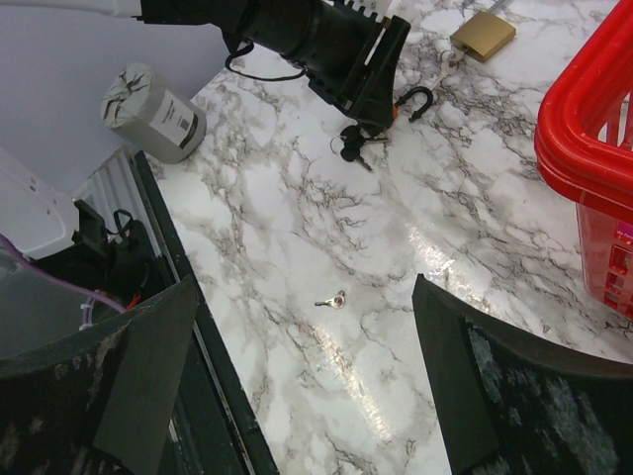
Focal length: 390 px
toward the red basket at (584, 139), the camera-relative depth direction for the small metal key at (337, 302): closer
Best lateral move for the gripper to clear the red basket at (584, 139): left.
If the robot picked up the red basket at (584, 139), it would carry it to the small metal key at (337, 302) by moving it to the left in the frame.
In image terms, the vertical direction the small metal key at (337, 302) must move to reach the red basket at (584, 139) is up.
